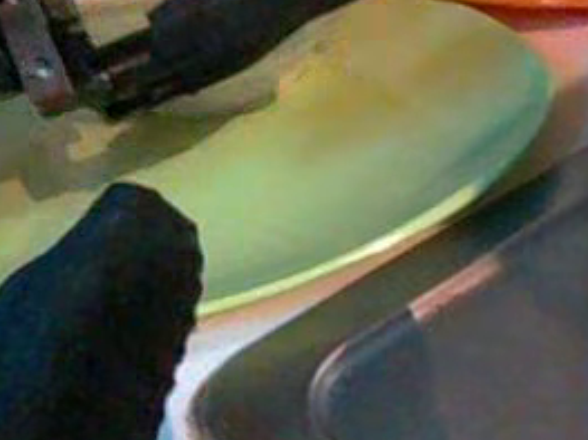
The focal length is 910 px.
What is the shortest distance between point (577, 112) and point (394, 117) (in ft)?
0.188

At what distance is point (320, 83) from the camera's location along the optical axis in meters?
0.294

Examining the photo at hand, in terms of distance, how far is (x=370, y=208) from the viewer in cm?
23.2

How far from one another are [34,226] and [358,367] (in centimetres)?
11.5

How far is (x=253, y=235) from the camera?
236 mm

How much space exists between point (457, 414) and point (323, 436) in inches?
1.10

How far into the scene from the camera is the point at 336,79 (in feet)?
0.961

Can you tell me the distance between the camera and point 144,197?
98mm

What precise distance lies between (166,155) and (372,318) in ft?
0.331

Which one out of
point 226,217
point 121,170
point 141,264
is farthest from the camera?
point 121,170

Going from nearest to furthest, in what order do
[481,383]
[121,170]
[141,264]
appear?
[141,264]
[481,383]
[121,170]

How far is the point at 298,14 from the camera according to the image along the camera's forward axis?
0.722 ft

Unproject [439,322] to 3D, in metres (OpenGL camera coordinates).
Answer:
(0.034, -0.024, -0.207)

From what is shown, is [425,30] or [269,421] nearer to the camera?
[269,421]

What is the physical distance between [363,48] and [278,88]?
3.3cm

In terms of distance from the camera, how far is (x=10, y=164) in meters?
0.301

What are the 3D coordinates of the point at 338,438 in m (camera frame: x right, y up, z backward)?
(0.009, -0.045, -0.186)

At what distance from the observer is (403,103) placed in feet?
0.881

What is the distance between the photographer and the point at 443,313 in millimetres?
208

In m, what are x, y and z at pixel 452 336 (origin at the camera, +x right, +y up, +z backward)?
(0.036, -0.026, -0.203)

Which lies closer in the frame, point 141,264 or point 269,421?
point 141,264

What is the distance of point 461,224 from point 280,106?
8.4 cm

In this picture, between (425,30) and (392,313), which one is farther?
(425,30)
